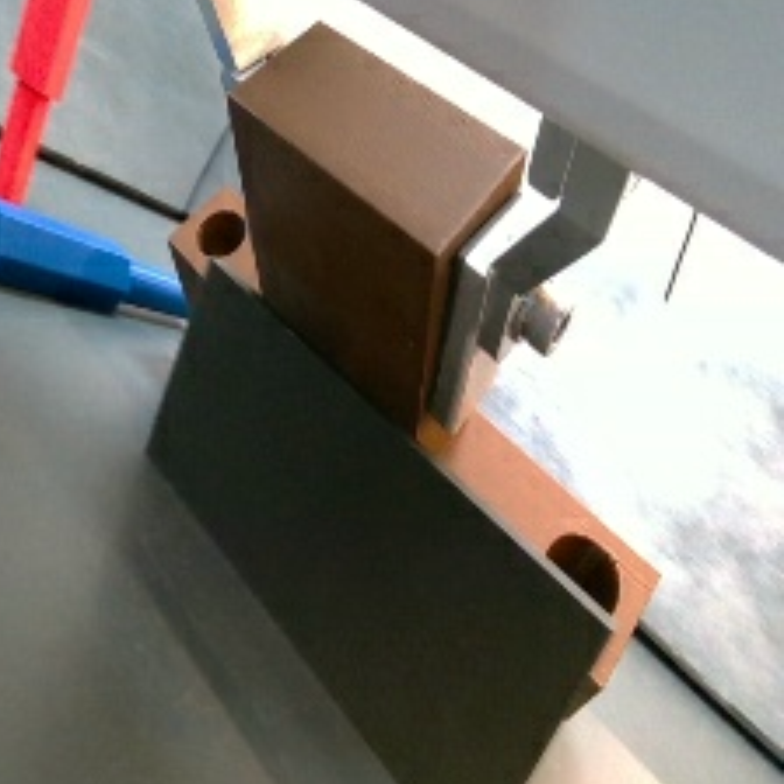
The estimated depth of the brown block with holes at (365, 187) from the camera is 0.111 metres.
